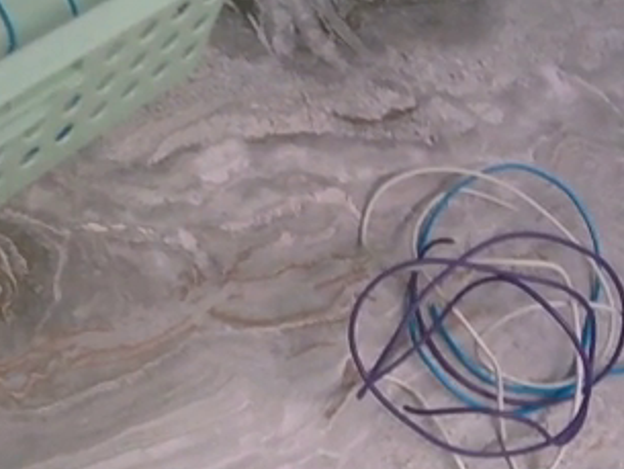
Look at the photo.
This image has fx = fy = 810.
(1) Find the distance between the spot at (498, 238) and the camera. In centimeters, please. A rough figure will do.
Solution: about 32 centimeters
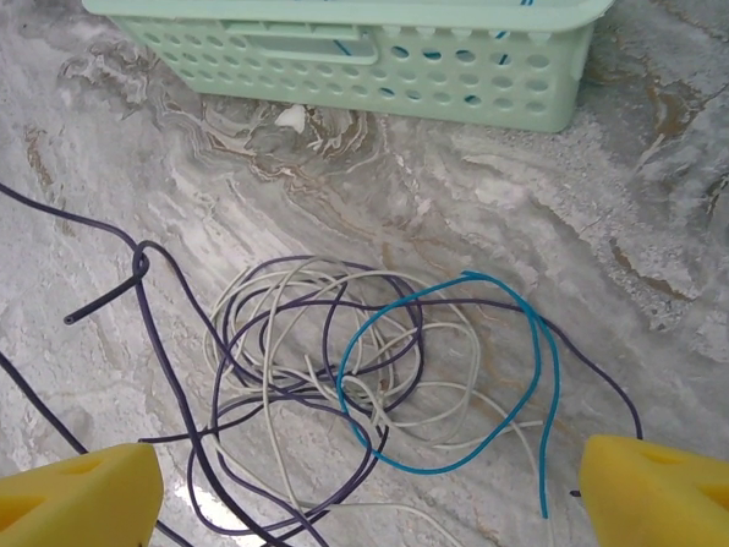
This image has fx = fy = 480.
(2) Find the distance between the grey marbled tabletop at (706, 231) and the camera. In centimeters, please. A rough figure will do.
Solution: about 20 centimeters
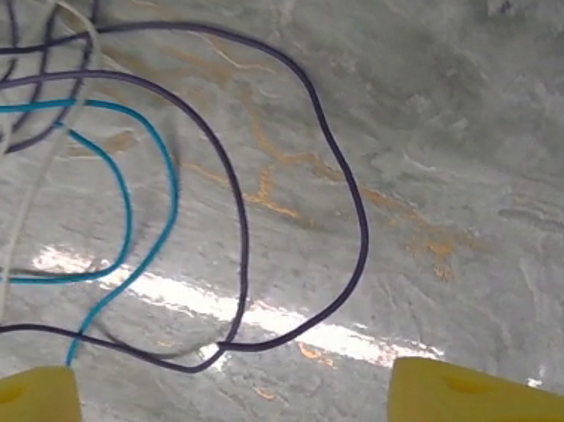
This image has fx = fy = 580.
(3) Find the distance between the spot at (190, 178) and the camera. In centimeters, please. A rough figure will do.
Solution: about 17 centimeters
